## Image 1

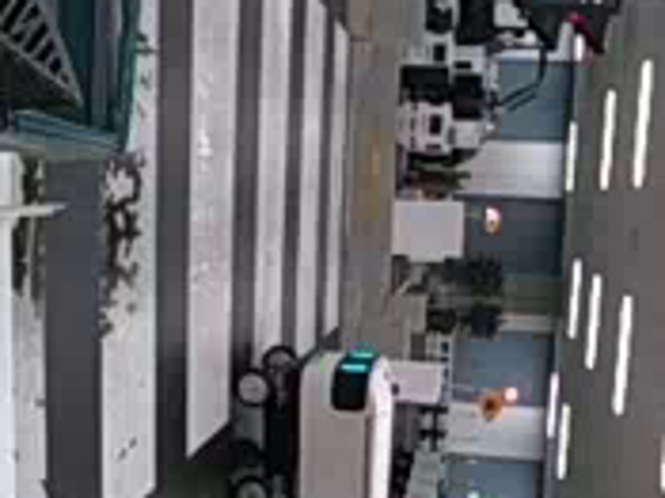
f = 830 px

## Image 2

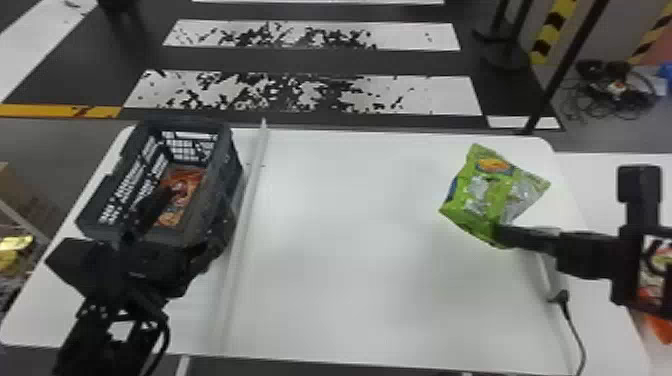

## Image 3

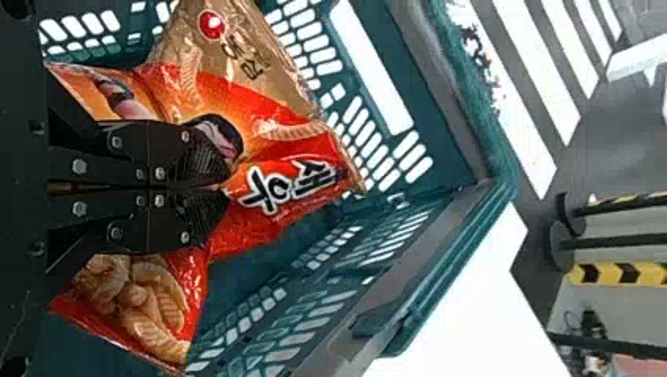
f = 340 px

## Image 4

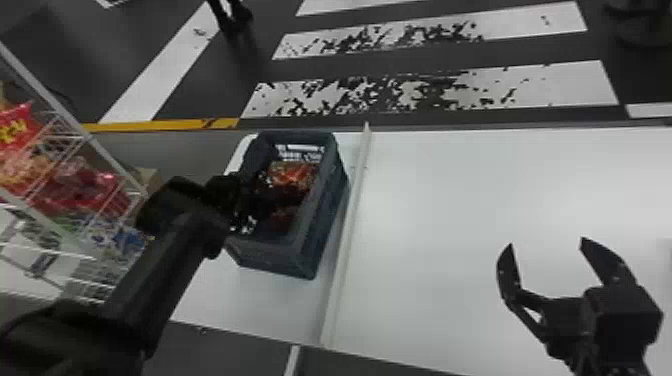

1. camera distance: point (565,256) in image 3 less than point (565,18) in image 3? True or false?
True.
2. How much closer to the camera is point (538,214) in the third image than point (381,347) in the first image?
17.6 ft.
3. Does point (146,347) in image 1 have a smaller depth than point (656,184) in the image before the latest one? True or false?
True.
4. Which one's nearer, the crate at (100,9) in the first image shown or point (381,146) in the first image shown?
The crate at (100,9) in the first image shown.
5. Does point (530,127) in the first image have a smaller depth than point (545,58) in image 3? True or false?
False.
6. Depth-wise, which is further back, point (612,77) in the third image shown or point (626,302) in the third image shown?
Point (612,77) in the third image shown.
